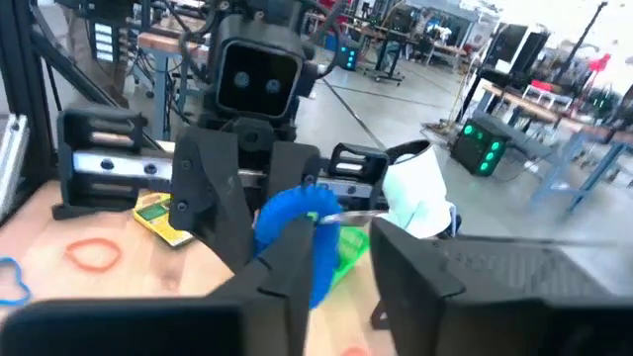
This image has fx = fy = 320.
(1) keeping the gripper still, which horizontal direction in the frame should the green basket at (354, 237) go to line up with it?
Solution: left
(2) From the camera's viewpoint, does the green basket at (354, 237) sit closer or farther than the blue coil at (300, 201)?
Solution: farther
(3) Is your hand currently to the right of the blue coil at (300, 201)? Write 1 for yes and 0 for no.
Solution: 1
